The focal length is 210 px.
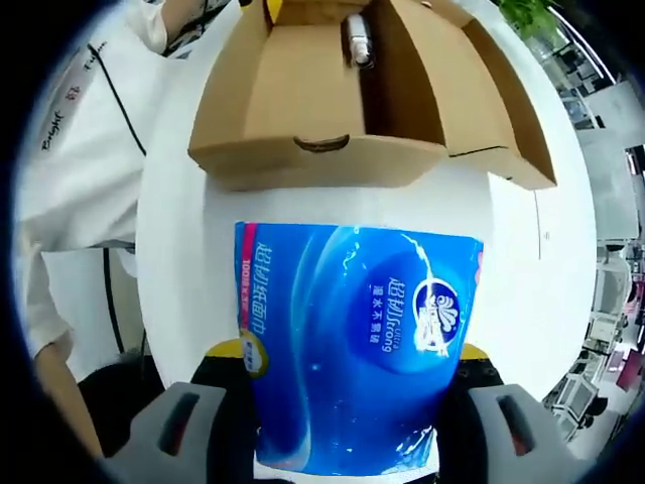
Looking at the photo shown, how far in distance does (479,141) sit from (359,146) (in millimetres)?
98

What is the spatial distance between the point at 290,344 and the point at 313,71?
26.6cm

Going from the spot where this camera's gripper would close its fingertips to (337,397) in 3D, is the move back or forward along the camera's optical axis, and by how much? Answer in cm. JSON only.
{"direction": "back", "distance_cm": 7.0}

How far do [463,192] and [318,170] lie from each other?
17.3 cm

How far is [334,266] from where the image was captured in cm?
6.2

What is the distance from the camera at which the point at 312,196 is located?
0.620ft

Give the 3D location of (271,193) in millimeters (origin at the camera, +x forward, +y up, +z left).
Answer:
(183, 48, 63)

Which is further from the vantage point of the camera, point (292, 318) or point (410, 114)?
point (410, 114)

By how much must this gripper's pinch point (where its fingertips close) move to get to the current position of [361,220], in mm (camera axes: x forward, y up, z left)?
(67, 79, -8)

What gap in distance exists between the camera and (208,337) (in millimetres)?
171

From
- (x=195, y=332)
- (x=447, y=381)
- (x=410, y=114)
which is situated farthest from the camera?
(x=195, y=332)

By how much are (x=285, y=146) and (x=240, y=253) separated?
2.61 inches

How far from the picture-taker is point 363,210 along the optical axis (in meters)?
0.20

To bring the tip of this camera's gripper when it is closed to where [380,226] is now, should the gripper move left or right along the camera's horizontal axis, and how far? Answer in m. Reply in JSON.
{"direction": "right", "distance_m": 0.027}

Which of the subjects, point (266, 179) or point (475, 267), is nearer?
point (475, 267)

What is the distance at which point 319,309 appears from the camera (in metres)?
0.06

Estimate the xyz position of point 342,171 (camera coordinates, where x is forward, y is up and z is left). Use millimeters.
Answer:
(148, 53, -1)

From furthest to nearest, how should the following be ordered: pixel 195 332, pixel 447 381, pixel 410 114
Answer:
pixel 195 332
pixel 410 114
pixel 447 381

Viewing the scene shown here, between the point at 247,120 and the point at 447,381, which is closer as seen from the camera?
the point at 447,381

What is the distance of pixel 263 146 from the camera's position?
9.9 cm

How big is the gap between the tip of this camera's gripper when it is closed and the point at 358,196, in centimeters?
12.2

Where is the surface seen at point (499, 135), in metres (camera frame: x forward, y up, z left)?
(0.140, 0.106, -0.153)

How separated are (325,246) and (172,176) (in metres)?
0.22

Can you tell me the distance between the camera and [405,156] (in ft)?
0.39

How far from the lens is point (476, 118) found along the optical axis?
0.12 m

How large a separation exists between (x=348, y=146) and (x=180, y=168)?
0.19 metres

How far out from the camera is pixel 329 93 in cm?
18.7
